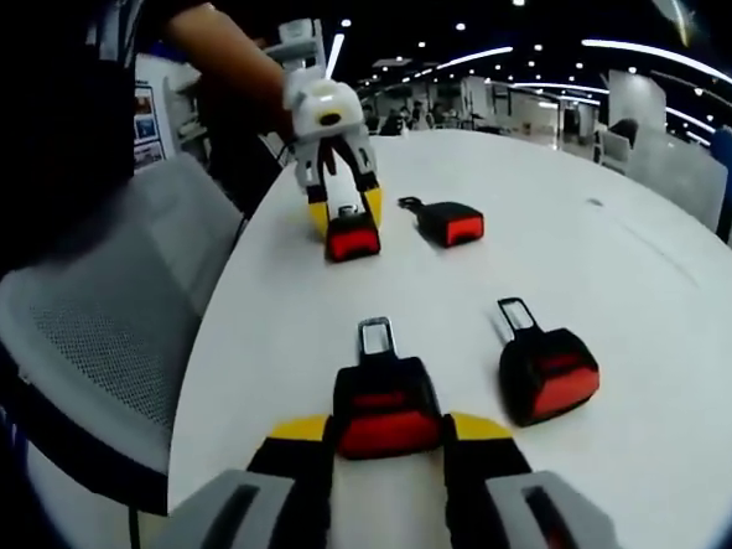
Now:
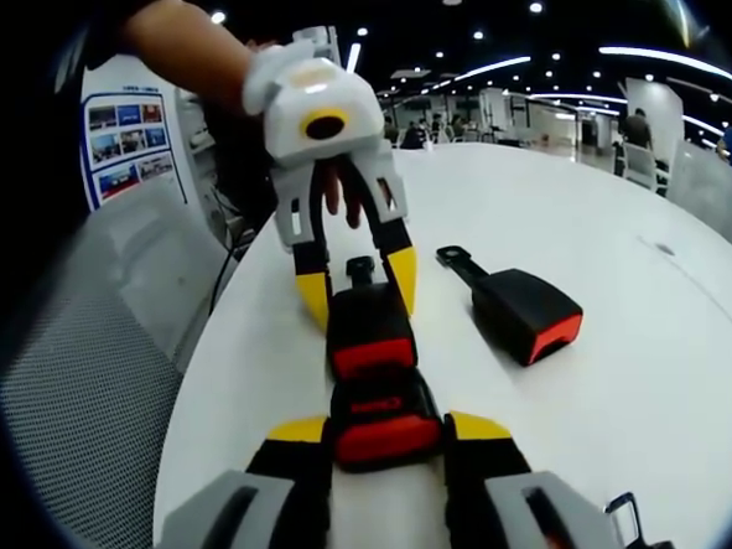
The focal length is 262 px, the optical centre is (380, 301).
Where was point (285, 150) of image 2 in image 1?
[306, 131]
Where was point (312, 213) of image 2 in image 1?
[318, 169]
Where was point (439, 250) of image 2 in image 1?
[400, 199]
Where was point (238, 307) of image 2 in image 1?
[257, 241]
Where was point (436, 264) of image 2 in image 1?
[397, 206]
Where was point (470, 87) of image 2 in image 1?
[451, 75]
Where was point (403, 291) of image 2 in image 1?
[373, 213]
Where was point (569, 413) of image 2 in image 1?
[476, 268]
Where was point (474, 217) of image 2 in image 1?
[431, 182]
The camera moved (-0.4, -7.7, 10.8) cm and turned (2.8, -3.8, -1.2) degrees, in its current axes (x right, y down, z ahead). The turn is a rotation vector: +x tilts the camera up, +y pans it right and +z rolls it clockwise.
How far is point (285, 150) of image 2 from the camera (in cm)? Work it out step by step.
In image 1: (306, 131)
Lens distortion: too large to triangulate
Estimated depth ≈ 11.4 cm
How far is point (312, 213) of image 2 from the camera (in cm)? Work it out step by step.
In image 1: (318, 169)
Lens distortion: too large to triangulate
Estimated depth ≈ 17.4 cm
